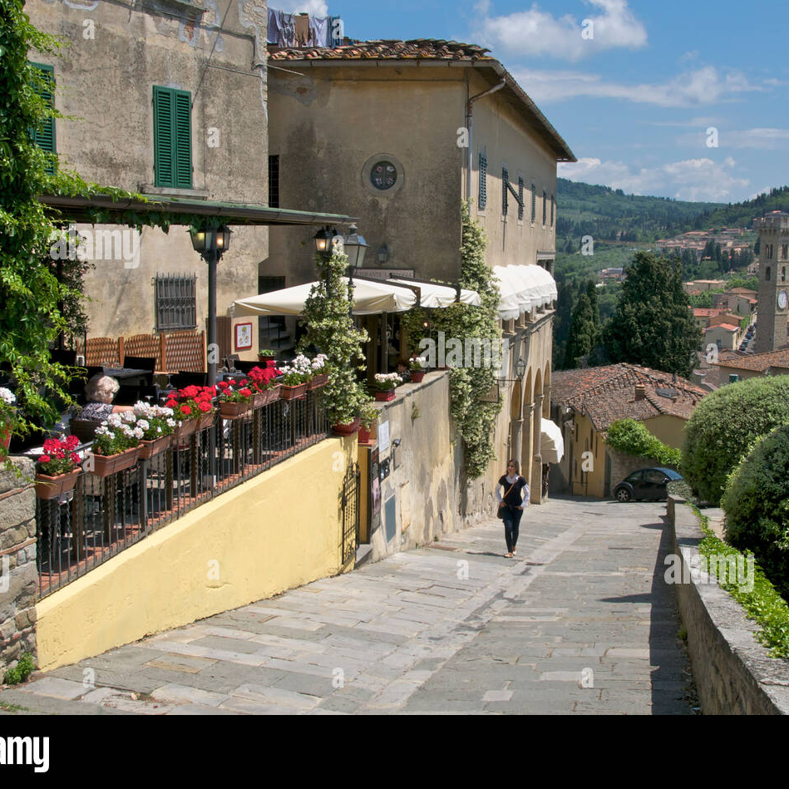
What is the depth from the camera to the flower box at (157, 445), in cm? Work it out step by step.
Edge pixels: (138, 450), (172, 442)
Actual size across the view ≈ 28.8 cm
Size in the image = √((172 − 138)² + (450 − 442)²) = 35 px
Focal length ≈ 940 px
Depth = focal length × actual size ÷ size in the image = 940 × 28.8 ÷ 35 = 773.5 cm
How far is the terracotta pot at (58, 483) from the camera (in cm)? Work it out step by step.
Edge pixels: (34, 479), (81, 471)
Actual size across the view ≈ 33.4 cm
Size in the image = √((81 − 34)² + (479 − 471)²) = 48 px
Depth = focal length × actual size ÷ size in the image = 940 × 33.4 ÷ 48 = 654.1 cm
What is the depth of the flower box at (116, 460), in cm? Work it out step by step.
Edge pixels: (94, 466), (138, 458)
Actual size across the view ≈ 35.0 cm
Size in the image = √((138 − 94)² + (466 − 458)²) = 45 px
Depth = focal length × actual size ÷ size in the image = 940 × 35.0 ÷ 45 = 731.1 cm
